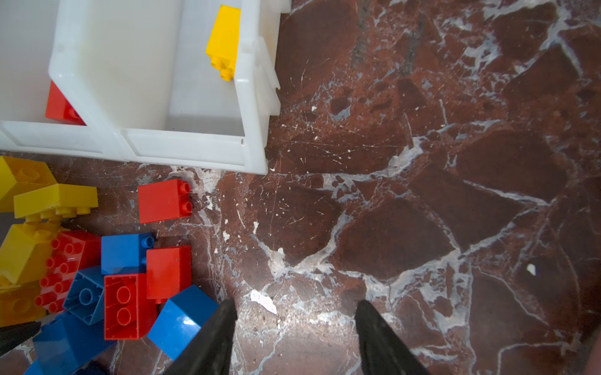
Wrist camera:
Prompt: Discarding the one that sits lower in the picture, which of the blue lego at (188, 309) or the red lego at (163, 198) is kept?
Response: the red lego

Prompt: If the camera were rotated 180 degrees about its viewing axis, would the blue lego at (188, 309) appear to the right of the gripper?
Response: yes

Prompt: To get the blue lego at (188, 309) closer to the gripper, should someone slide it left or right in the camera image?
Response: right

Prompt: In the camera's view, shifting the gripper which way, right or left, would widen the sideways gap to the yellow brick at (222, 47)?
Response: right

